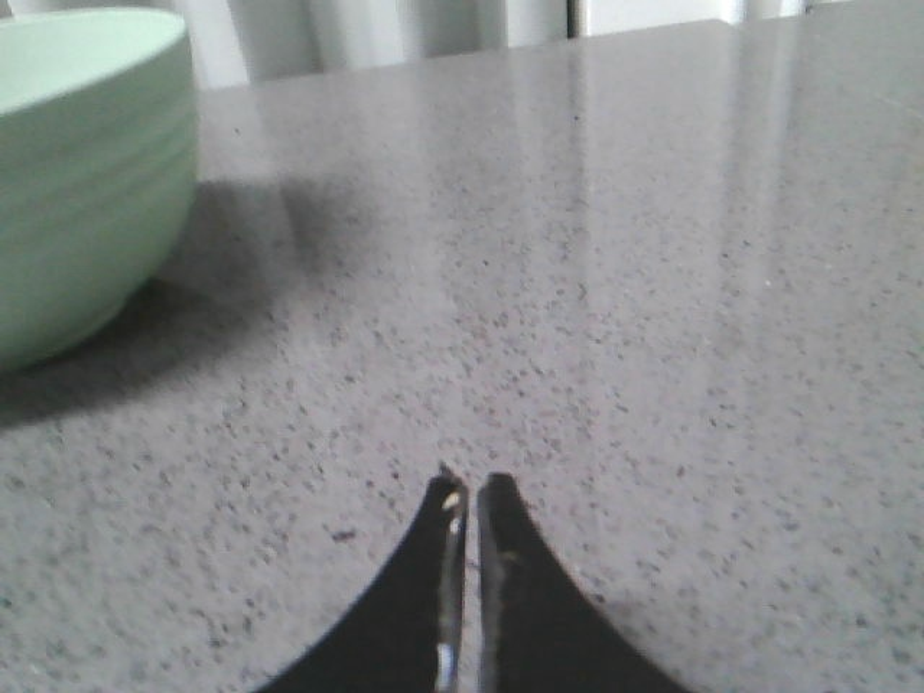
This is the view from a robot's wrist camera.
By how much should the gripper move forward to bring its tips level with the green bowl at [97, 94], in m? 0.118 m more.
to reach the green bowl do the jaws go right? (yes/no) No.
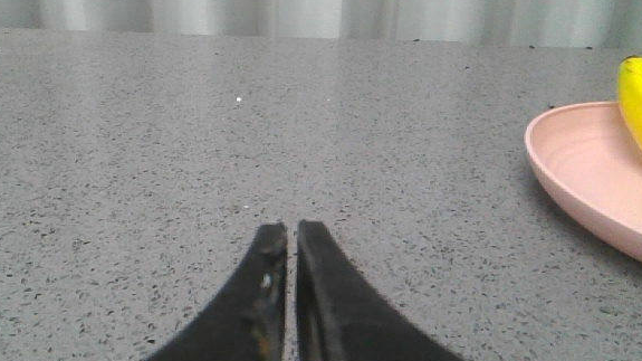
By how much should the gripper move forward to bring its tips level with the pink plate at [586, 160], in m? 0.217 m more.
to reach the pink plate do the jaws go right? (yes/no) Yes.
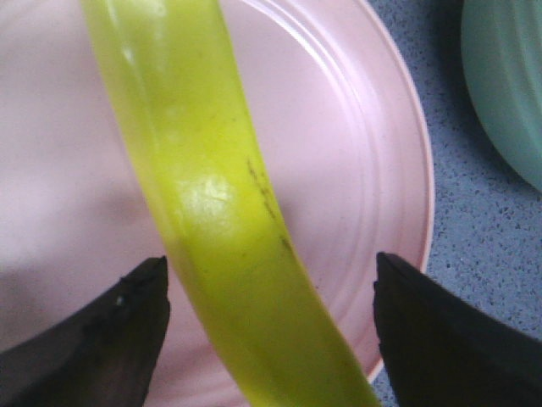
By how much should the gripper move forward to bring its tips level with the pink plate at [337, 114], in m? 0.085 m more.
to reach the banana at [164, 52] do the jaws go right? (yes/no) No.
